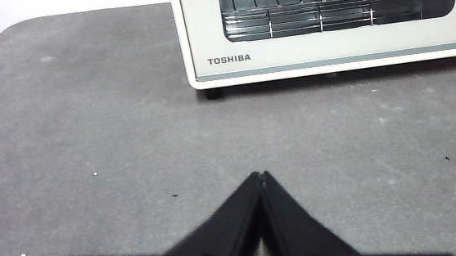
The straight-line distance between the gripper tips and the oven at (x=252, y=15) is 25 centimetres.
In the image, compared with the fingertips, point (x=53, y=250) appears lower.
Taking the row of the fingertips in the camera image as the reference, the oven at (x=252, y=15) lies above it.
